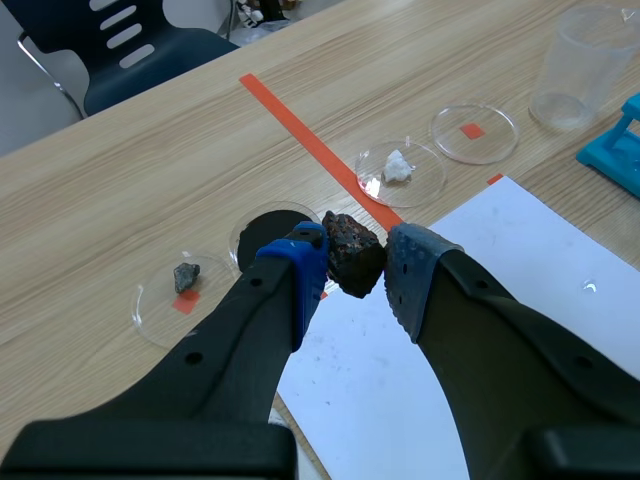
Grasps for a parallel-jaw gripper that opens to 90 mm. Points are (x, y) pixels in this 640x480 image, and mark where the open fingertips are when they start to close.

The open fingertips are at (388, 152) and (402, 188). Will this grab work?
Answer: Yes

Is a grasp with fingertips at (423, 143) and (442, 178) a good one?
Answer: No

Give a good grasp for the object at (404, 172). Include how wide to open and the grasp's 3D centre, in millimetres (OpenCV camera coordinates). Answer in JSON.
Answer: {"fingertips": [[385, 152], [407, 187]], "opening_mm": 51, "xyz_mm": [74, -78, 398]}

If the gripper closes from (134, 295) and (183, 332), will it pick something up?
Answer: No

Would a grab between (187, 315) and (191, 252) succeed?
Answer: Yes

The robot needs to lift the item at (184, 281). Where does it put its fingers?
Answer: [[169, 279], [209, 285]]

